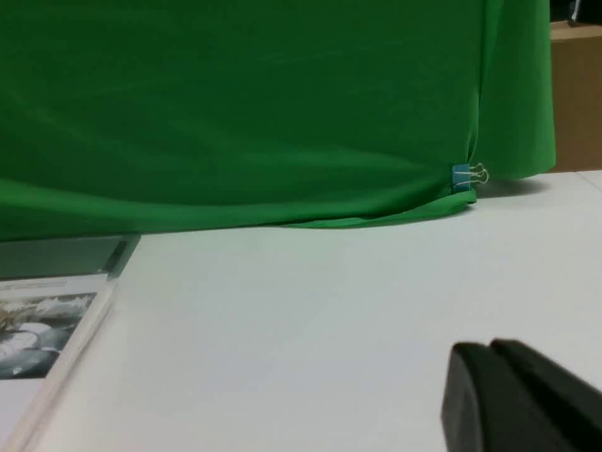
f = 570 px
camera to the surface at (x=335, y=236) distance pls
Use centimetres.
57.7 centimetres.
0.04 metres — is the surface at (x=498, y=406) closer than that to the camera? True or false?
False.
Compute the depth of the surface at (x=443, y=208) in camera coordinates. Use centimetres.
59.9 centimetres.
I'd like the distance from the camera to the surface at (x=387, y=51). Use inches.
21.3 inches.
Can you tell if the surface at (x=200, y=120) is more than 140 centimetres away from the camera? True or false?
False.
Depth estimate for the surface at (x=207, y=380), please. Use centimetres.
38.5 centimetres.
